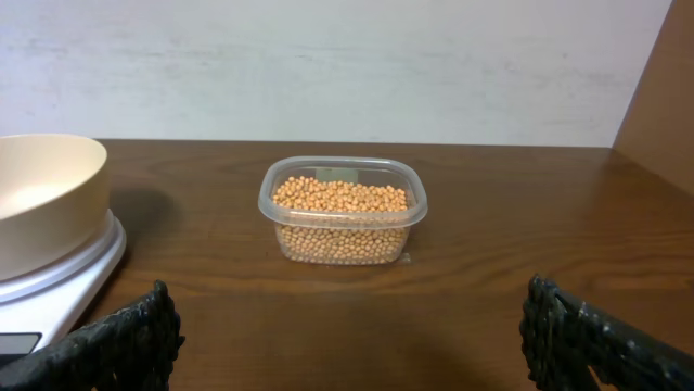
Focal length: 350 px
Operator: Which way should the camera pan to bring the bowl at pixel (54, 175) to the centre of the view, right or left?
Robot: left
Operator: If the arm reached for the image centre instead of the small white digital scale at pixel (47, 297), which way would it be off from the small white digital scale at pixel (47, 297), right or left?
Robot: right
